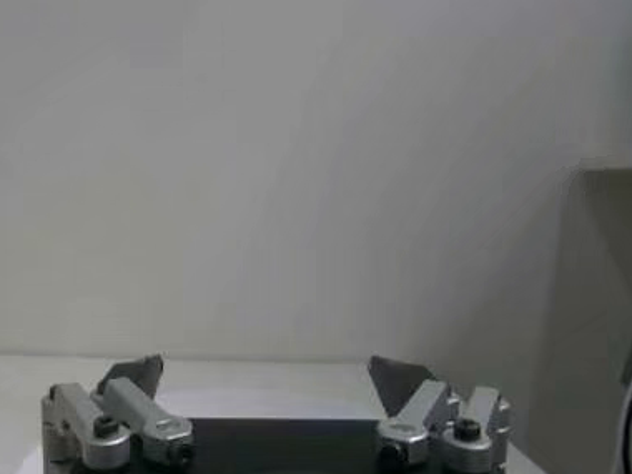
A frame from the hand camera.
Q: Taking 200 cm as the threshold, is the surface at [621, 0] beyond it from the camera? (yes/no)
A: No
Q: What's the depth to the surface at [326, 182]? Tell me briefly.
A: Somewhere near 69.6 cm.
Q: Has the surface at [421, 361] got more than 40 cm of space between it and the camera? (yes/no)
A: Yes
